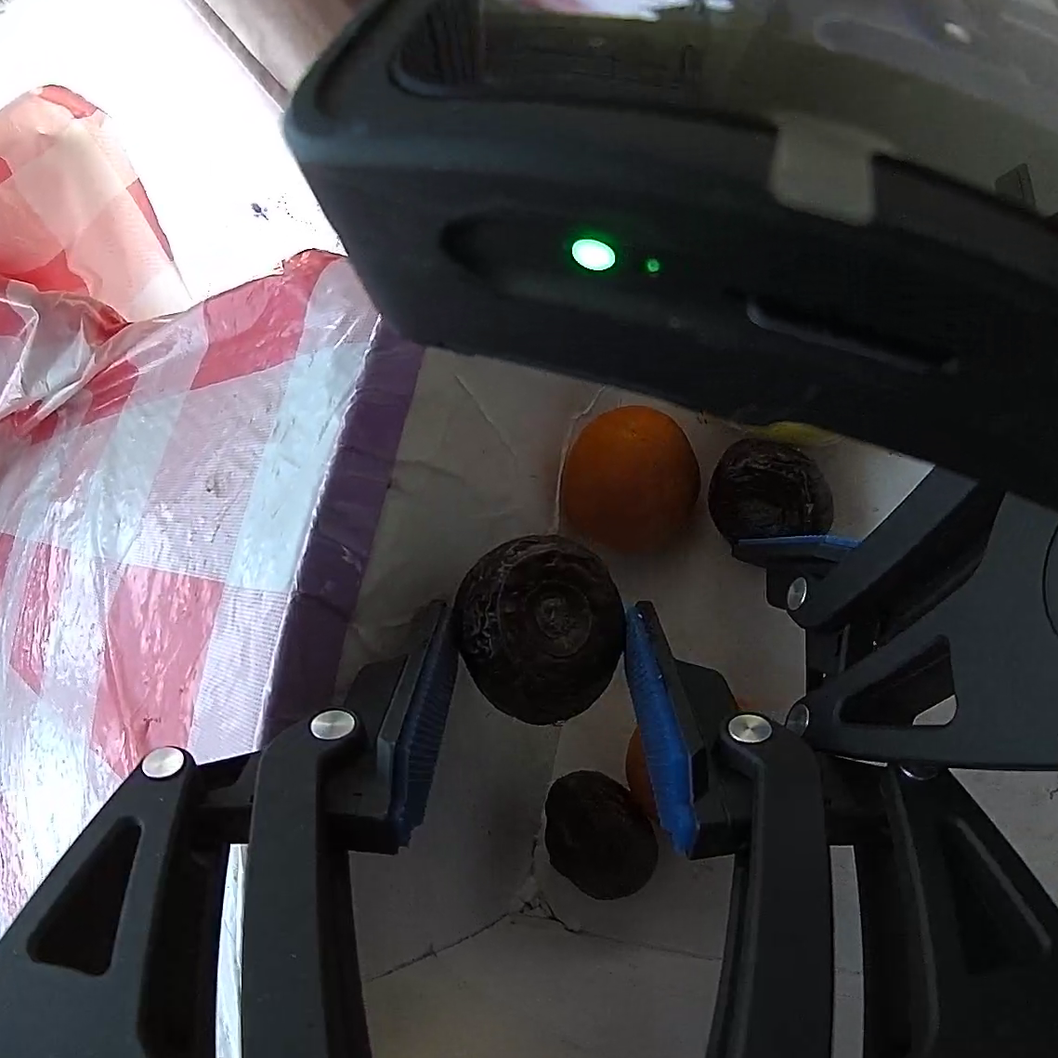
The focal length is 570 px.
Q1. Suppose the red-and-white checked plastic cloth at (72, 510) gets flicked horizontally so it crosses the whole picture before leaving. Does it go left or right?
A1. right

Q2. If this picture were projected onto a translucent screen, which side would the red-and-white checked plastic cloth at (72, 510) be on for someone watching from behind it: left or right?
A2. right

